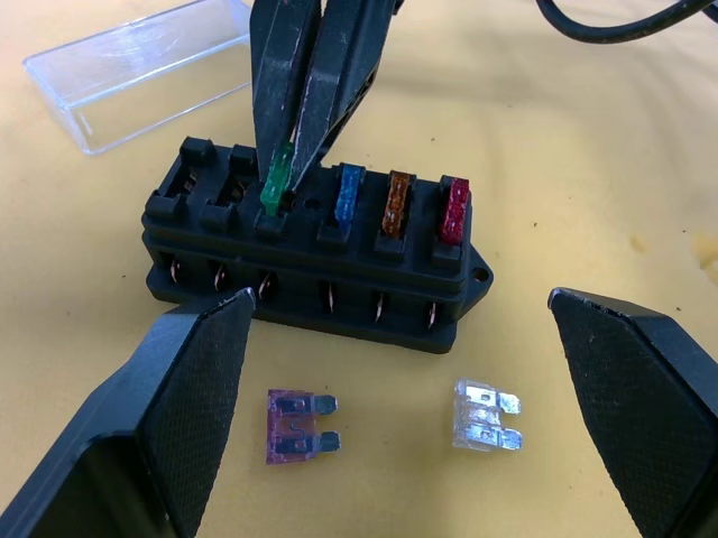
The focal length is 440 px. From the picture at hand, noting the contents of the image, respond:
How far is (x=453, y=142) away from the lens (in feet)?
0.64

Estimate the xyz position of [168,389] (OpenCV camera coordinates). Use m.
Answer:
(-0.028, 0.018, 0.063)

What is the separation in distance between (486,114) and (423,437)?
150 millimetres

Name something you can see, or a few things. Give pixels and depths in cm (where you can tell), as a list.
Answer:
- transparent rectangular plastic cover (140, 70)
- purple blade fuse (297, 425): 12.1 cm

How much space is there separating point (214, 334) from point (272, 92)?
0.07 m

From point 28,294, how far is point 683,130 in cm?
28.4

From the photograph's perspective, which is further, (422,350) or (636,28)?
(636,28)

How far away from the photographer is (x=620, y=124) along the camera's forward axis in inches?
8.25

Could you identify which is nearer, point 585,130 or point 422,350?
point 422,350

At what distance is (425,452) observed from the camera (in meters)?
0.12

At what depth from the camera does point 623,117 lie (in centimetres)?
21.3

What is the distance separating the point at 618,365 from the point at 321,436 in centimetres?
7.8

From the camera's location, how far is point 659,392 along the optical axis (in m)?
0.07

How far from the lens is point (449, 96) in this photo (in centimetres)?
21.1

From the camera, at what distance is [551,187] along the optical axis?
184mm

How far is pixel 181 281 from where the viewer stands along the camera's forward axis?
0.14 meters

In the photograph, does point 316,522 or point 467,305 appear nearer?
point 316,522

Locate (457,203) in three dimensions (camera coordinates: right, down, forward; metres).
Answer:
(0.028, -0.019, 0.131)
